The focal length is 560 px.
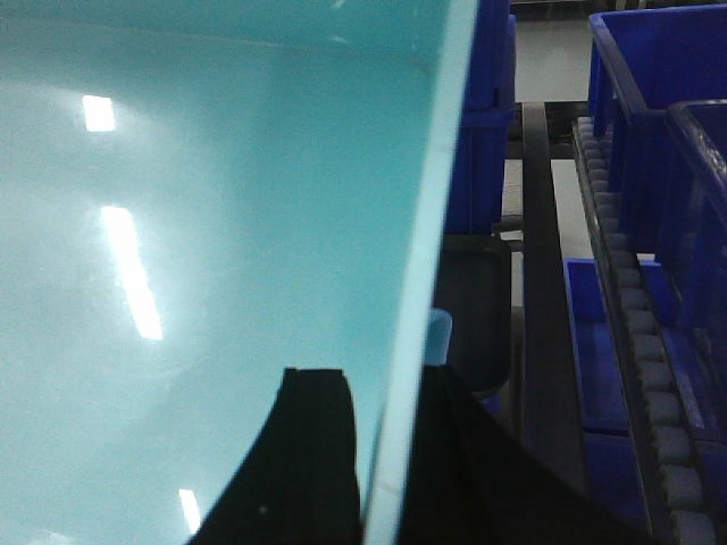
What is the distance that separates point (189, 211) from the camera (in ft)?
0.681

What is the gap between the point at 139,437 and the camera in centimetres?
17.9

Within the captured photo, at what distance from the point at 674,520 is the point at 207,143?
388 millimetres

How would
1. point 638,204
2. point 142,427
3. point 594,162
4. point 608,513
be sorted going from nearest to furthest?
1. point 608,513
2. point 142,427
3. point 638,204
4. point 594,162

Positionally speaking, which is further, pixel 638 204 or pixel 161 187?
pixel 638 204

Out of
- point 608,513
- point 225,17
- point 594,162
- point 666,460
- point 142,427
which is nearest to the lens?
point 608,513

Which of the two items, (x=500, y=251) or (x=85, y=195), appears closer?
(x=85, y=195)

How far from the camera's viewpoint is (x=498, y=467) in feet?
0.267

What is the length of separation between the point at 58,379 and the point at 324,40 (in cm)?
15.8

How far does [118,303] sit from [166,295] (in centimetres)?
1.8

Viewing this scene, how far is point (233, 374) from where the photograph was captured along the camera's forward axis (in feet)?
0.611

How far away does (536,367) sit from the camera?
0.467 metres

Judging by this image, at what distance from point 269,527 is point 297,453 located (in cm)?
1.6

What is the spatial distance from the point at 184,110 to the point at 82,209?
53 millimetres

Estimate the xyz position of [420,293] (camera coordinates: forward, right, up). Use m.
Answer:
(0.104, 0.011, -0.007)

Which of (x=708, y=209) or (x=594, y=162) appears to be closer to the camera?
(x=708, y=209)

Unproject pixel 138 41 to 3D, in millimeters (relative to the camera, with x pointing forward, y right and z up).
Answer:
(219, -87, 82)

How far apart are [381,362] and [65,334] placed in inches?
4.37

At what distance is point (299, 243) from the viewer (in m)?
0.205

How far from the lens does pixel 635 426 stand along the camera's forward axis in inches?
18.75

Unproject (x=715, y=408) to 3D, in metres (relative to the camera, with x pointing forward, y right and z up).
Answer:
(0.473, 0.294, -0.129)

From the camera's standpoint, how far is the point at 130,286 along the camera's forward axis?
0.655 feet

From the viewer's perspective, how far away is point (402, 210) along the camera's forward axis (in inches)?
7.99
